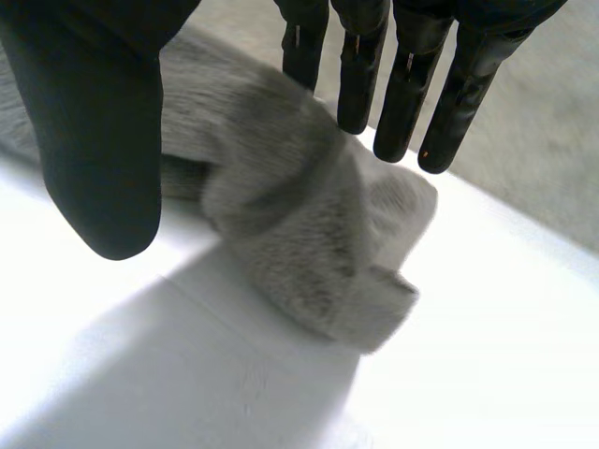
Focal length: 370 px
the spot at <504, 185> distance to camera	587 millimeters
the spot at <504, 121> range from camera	560 millimeters
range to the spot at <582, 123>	519 millimeters
